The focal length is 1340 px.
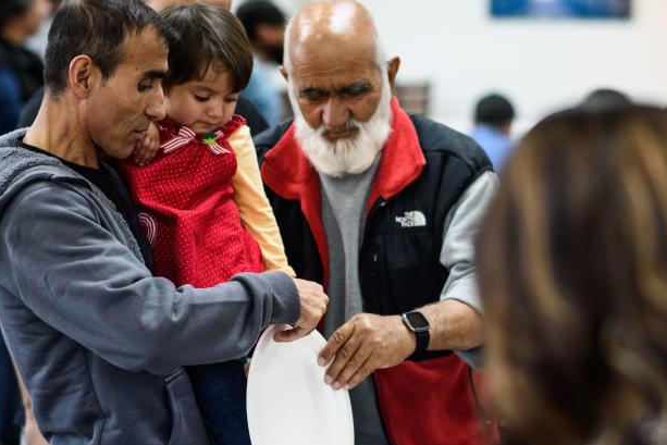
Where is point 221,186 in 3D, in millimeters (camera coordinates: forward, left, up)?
(2576, 216, 69)

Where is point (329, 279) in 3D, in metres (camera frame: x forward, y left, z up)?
(2.90, 0.01, -0.12)

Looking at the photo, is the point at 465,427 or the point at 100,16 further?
the point at 465,427

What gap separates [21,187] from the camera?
2.14m

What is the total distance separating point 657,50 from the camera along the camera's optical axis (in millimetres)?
10595

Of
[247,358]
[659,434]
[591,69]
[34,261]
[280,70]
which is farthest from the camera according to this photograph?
[591,69]

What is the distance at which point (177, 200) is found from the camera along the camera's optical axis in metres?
2.47

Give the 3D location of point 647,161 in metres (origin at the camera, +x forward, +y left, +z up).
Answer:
(1.28, -0.30, 0.06)

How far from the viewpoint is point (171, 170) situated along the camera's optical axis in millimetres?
2469

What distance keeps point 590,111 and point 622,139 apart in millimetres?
72

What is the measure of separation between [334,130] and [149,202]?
599mm

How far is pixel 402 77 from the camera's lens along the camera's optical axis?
1079cm

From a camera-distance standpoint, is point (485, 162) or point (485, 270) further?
point (485, 162)

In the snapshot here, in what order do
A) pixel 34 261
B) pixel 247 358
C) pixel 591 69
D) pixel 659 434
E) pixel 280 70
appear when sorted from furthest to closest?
1. pixel 591 69
2. pixel 280 70
3. pixel 247 358
4. pixel 34 261
5. pixel 659 434

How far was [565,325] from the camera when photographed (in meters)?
1.25

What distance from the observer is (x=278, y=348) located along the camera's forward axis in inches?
98.0

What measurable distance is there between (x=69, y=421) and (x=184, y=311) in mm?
280

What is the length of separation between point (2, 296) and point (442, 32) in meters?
8.95

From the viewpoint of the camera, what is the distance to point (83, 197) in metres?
2.18

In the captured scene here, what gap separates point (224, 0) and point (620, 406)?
95.4 inches

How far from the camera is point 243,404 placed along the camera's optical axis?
8.04 ft

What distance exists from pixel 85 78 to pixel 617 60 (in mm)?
8881
